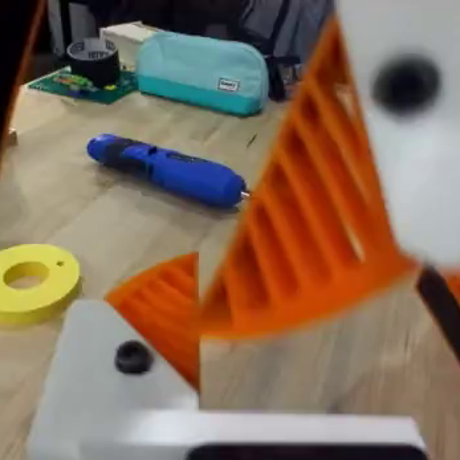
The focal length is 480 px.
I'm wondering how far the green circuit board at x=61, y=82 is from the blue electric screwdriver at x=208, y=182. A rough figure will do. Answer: Roughly 0.44 m.
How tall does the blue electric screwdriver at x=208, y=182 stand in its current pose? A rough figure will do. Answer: It stands 0.04 m high.
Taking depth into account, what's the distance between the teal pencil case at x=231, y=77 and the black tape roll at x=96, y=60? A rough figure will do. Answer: Estimated: 0.22 m.
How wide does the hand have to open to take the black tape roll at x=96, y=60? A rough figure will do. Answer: My estimate is 0.08 m.
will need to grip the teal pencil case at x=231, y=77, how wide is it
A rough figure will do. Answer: Best guess: 0.10 m.
